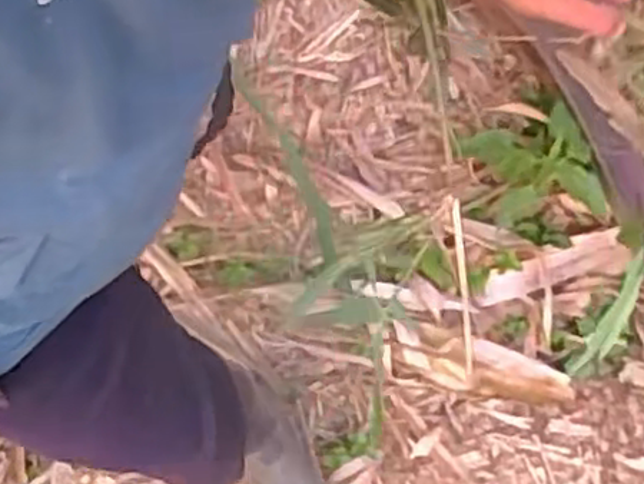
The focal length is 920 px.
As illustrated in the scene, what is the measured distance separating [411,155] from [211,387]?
772 mm

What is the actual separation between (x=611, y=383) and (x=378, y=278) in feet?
1.236

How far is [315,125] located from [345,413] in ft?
1.542

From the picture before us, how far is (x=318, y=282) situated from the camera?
144.6 centimetres

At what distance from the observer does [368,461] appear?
139.3cm

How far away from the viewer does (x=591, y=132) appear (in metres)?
1.410

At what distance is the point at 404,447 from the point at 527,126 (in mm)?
540

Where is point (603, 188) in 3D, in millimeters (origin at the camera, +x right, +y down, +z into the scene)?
(395, -77, 1398)

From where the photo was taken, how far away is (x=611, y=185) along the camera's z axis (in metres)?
1.393

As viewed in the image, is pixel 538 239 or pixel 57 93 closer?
pixel 57 93

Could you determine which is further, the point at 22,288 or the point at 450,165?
the point at 450,165

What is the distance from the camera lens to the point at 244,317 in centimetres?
142.8

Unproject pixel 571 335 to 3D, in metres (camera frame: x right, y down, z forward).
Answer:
(0.375, 0.143, 1.492)

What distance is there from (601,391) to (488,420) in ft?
0.580

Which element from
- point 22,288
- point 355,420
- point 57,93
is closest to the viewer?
point 57,93

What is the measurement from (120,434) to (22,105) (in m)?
0.453

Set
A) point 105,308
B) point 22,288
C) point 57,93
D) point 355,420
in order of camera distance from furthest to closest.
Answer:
point 355,420 > point 105,308 > point 22,288 > point 57,93

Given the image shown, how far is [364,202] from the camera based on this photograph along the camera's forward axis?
150.9 centimetres

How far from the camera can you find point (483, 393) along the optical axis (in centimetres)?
143.8

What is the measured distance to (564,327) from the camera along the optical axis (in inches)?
59.07

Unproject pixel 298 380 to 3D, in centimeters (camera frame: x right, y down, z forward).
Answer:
(-3.8, 21.1, 142.3)

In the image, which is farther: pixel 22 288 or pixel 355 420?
pixel 355 420

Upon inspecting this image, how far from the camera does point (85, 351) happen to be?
693 mm
